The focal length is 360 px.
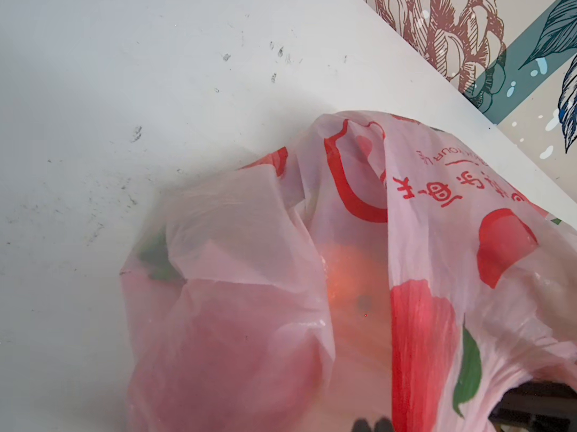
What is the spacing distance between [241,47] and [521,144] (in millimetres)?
520

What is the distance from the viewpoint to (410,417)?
109mm

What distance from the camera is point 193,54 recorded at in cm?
29.7

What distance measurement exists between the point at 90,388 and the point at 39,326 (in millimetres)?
33

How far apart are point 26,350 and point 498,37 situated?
23.49 inches

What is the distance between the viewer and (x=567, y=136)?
21.53 inches

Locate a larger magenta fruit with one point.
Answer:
(225,372)

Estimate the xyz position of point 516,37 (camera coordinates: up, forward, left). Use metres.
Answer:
(0.247, 0.477, -0.334)

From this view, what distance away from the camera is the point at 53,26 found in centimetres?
25.4

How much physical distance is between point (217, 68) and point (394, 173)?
0.18 m

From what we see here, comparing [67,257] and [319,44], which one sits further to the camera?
[319,44]

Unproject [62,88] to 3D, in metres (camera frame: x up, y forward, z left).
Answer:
(0.066, 0.238, 0.121)

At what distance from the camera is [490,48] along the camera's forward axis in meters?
0.50

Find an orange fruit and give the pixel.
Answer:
(353, 287)

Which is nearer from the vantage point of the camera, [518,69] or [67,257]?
[67,257]

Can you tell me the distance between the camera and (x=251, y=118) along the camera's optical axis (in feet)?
0.97

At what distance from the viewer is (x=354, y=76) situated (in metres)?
0.40

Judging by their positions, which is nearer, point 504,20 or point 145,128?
point 145,128

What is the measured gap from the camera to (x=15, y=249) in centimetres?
19.2
